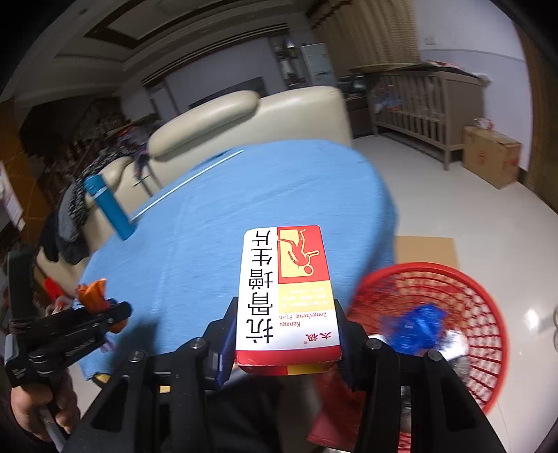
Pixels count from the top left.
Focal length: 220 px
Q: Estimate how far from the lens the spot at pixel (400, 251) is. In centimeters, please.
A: 41.7
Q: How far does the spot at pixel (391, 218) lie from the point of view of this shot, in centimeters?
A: 29.3
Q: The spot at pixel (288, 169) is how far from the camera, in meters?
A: 0.483
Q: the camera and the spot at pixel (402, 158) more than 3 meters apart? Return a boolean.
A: False
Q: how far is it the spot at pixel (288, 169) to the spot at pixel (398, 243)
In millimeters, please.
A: 304
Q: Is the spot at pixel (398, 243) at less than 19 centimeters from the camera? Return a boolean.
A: False
